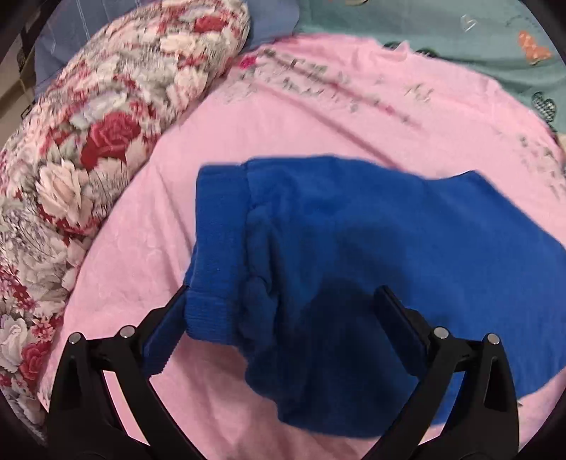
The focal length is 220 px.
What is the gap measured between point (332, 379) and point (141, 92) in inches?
12.61

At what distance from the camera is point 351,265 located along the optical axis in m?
0.116

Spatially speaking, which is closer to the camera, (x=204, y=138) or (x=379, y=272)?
(x=379, y=272)

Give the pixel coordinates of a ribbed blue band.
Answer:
(212, 283)

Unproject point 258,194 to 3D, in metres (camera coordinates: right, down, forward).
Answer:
(-0.015, -0.018, 0.130)

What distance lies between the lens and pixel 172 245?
160 millimetres

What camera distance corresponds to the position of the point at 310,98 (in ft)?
0.826

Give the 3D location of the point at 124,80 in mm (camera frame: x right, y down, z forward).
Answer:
(-194, -178, 168)

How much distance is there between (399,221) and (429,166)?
0.109 m

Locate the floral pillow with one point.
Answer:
[88, 159]

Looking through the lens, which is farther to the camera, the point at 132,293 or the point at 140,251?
the point at 140,251

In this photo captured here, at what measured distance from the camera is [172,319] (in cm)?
8.3

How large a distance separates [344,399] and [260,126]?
258 mm

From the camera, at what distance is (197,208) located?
0.407 ft

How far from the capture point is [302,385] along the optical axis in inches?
3.42

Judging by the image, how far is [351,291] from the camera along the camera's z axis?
109 mm

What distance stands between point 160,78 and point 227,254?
0.847 ft

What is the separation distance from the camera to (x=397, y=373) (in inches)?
3.29

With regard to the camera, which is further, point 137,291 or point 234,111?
point 234,111
